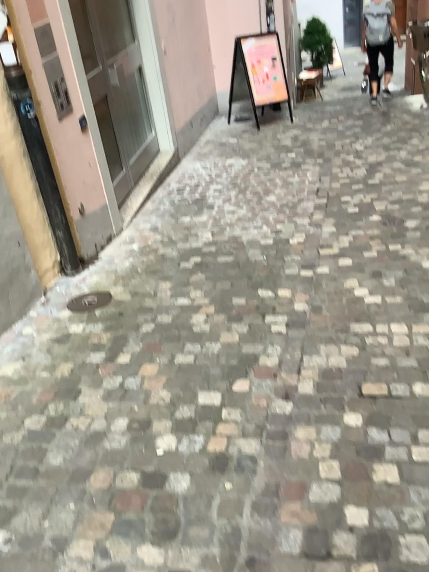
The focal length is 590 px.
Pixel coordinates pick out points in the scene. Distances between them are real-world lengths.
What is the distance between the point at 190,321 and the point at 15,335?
912 mm

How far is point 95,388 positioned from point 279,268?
1437 mm

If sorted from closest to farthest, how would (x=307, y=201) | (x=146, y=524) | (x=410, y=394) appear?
(x=146, y=524), (x=410, y=394), (x=307, y=201)

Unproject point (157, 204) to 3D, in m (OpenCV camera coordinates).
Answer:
(-0.48, -0.69, 4.98)

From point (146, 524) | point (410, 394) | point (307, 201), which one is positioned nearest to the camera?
point (146, 524)

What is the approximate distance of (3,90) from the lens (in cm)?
319

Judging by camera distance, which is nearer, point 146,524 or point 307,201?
point 146,524

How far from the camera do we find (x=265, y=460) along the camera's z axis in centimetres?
205

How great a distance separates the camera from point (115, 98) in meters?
4.73

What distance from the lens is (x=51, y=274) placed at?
142 inches

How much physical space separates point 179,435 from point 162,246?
6.70 feet

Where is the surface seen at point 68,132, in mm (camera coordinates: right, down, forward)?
(-954, -1001, 3828)

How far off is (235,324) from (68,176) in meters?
1.66

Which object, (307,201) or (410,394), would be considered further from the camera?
(307,201)

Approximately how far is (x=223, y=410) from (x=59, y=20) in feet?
8.93

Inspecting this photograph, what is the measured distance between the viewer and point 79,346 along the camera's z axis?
9.41ft

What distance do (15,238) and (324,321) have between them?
68.6 inches

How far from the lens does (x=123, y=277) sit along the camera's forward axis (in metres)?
3.63

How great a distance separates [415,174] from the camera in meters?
4.97

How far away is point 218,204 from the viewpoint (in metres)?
4.80

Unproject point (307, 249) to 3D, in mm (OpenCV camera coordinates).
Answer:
(592, -235, 3752)

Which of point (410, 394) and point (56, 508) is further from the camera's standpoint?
point (410, 394)

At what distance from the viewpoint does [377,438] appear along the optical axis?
6.88ft
